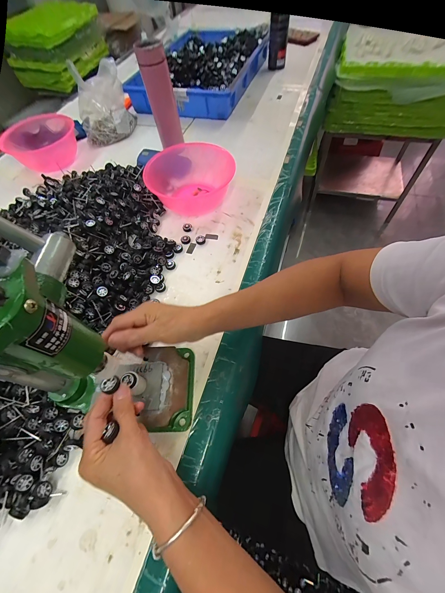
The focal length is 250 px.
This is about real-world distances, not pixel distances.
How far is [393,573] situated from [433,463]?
0.09 m

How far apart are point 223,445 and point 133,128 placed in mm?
947

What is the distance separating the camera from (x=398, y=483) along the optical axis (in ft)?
0.66

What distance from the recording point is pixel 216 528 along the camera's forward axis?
0.806ft

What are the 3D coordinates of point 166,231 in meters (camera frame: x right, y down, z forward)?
(-0.124, -0.146, 0.555)

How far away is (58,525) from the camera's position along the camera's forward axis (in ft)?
1.00

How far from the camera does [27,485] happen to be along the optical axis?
30.5 cm

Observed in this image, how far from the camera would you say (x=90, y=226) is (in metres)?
0.48

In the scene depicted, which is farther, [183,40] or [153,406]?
[183,40]

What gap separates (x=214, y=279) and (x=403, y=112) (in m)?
1.43

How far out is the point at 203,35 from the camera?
3.628 feet

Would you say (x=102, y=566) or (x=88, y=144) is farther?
(x=88, y=144)

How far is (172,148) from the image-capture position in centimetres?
59.8

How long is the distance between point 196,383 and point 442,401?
0.28 m

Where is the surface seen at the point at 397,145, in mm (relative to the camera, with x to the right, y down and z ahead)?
(1087, -942, 1548)

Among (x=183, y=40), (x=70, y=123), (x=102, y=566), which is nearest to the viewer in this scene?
(x=102, y=566)

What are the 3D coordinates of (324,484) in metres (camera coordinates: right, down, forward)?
(0.127, 0.234, 0.309)

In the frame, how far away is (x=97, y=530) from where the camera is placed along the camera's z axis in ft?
0.99

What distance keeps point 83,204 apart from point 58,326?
450 mm

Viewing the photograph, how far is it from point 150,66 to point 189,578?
2.788ft

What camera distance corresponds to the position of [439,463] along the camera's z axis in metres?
0.18

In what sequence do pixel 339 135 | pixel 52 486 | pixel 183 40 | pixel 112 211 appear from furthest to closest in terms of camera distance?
pixel 339 135
pixel 183 40
pixel 112 211
pixel 52 486

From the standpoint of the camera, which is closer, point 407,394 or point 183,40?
point 407,394
